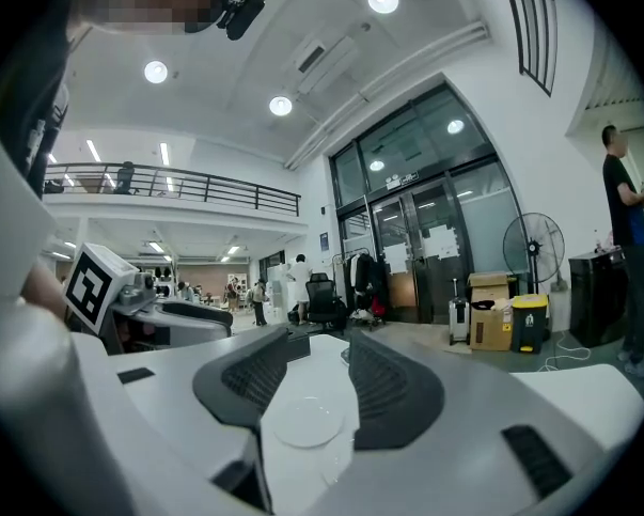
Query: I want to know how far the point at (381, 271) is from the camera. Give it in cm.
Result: Around 309.7 cm.
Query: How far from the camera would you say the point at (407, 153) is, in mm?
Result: Around 2699 mm.
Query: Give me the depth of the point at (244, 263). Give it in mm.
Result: Around 6044 mm.
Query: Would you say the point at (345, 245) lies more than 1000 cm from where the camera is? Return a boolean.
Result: False
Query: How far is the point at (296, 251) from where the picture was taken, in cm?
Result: Around 492.4 cm.
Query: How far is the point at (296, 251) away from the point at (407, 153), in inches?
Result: Around 153.3 in.
